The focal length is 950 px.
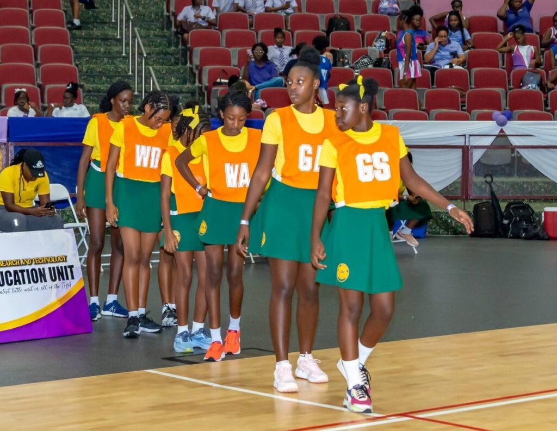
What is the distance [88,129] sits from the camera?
7.48 metres

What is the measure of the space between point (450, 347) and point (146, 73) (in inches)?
391

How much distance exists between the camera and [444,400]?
4859mm

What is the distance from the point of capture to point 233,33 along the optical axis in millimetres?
15688

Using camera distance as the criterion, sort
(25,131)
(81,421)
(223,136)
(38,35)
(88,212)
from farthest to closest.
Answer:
(38,35)
(25,131)
(88,212)
(223,136)
(81,421)

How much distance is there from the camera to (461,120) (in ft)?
48.2

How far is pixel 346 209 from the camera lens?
15.3 ft

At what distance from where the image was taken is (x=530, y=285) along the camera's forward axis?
939 cm

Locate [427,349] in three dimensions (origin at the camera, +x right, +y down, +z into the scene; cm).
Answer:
(98, 88, 626)

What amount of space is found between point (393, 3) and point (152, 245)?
11710 mm

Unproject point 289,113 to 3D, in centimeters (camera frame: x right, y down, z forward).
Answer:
(6, -55, 511)

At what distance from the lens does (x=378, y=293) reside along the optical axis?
4.66 m

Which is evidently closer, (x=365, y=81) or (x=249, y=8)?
(x=365, y=81)

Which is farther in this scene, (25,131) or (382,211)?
(25,131)

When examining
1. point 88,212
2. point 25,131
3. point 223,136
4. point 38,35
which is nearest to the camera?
point 223,136

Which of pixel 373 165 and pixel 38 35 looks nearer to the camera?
pixel 373 165

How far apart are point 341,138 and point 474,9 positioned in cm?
1488

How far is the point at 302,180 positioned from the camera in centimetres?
509

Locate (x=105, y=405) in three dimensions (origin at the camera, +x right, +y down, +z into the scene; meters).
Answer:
(-0.87, 0.95, 4.79)

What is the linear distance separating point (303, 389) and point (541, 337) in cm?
234

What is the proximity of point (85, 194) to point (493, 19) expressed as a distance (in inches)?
486

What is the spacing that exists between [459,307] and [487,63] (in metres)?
9.54

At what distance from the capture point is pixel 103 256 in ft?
36.3
